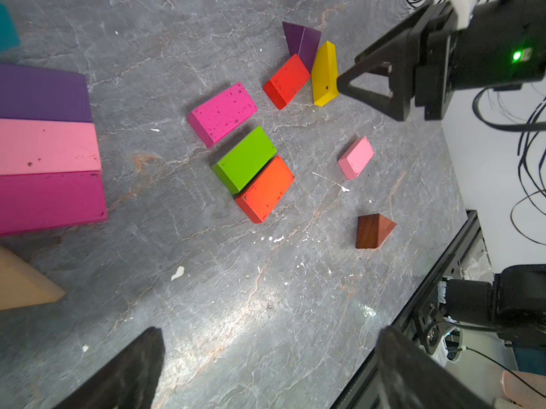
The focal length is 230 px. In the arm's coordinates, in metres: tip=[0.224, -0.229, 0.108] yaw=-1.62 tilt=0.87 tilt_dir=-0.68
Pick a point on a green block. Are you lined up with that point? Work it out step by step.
Green block: at (240, 165)
Where the gripper would land if lowered vertically: (193, 299)
Gap right in the picture ≈ 0.029 m
Gap up in the picture ≈ 0.103 m
Picture right, in the arm's axes = (cos(yaw), sin(yaw)) = (cos(-1.62), sin(-1.62)) = (-0.049, -0.999)
Picture up, in the arm's axes = (-sin(yaw), cos(yaw)) = (0.999, -0.049)
Move = gap right × picture right + gap up × picture up = 0.029 × (-0.049, -0.999) + 0.103 × (0.999, -0.049) = (0.101, -0.034) m
Goal = tip + move = (0.224, -0.229) + (0.101, -0.034) = (0.325, -0.263) m
Length of the move = √(0.101² + (-0.034)²) = 0.107 m
Lined up (within 0.02 m)? 0.107 ≥ 0.02, so no
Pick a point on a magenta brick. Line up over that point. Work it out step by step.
Magenta brick: at (224, 112)
Where the gripper would land if lowered vertically: (193, 299)
Gap right in the picture ≈ 0.012 m
Gap up in the picture ≈ 0.143 m
Picture right, in the arm's axes = (cos(yaw), sin(yaw)) = (cos(-1.62), sin(-1.62)) = (-0.049, -0.999)
Picture up, in the arm's axes = (-sin(yaw), cos(yaw)) = (0.999, -0.049)
Move = gap right × picture right + gap up × picture up = 0.012 × (-0.049, -0.999) + 0.143 × (0.999, -0.049) = (0.142, -0.019) m
Goal = tip + move = (0.224, -0.229) + (0.142, -0.019) = (0.366, -0.248) m
Length of the move = √(0.142² + (-0.019)²) = 0.143 m
Lined up already (within 0.02 m)? 0.143 ≥ 0.02, so no
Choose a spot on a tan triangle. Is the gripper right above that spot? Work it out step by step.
Tan triangle: at (5, 286)
Where the gripper would land if lowered vertically: (193, 299)
Gap right in the picture ≈ -0.095 m
Gap up in the picture ≈ 0.018 m
Picture right, in the arm's axes = (cos(yaw), sin(yaw)) = (cos(-1.62), sin(-1.62)) = (-0.049, -0.999)
Picture up, in the arm's axes = (-sin(yaw), cos(yaw)) = (0.999, -0.049)
Move = gap right × picture right + gap up × picture up = -0.095 × (-0.049, -0.999) + 0.018 × (0.999, -0.049) = (0.023, 0.094) m
Goal = tip + move = (0.224, -0.229) + (0.023, 0.094) = (0.247, -0.135) m
Length of the move = √(0.023² + 0.094²) = 0.097 m
Lined up (within 0.02 m)? 0.097 ≥ 0.02, so no
